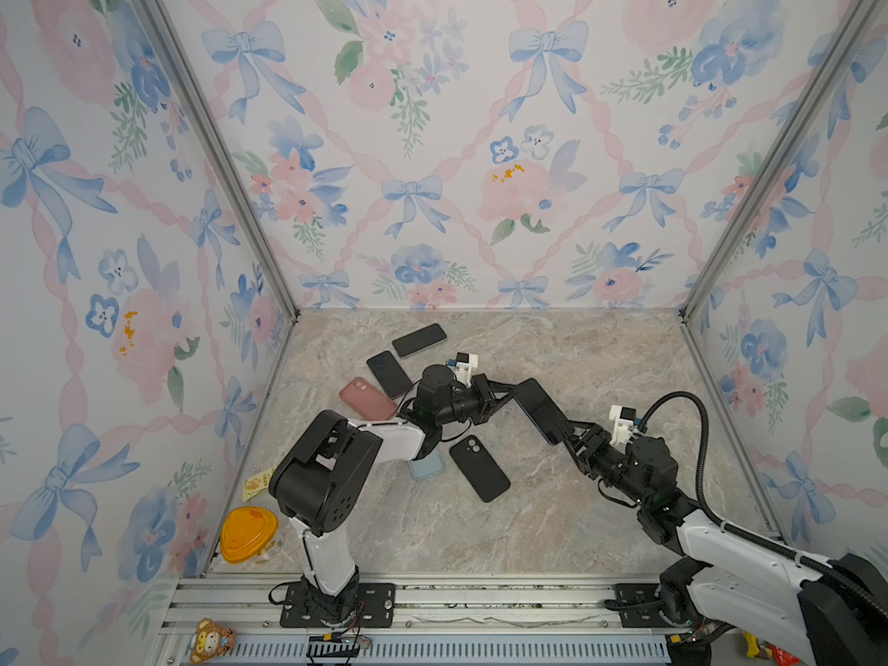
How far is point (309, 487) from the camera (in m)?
0.49
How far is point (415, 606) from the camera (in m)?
0.77
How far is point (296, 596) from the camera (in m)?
0.76
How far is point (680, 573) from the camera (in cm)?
66.8
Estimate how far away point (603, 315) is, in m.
1.24
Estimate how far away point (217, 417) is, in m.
0.91
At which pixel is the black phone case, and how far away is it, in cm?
(476, 463), 93.6 cm
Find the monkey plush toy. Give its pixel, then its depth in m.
(211, 642), 0.690 m
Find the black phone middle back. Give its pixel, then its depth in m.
(393, 379), 1.086 m
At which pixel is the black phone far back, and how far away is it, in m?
(411, 343), 1.150 m
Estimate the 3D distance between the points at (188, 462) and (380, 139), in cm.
76.2
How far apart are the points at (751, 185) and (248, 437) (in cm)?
134.2
